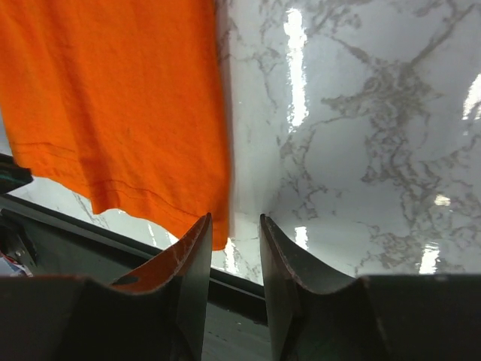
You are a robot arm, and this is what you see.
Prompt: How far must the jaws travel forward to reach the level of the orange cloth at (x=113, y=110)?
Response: Roughly 6.0 cm ahead of the tips.

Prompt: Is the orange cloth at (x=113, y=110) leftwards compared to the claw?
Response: yes

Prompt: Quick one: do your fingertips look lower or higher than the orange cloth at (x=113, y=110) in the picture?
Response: The fingertips are lower in the picture.

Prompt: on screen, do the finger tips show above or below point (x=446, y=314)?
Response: The finger tips appear above point (x=446, y=314) in the picture.

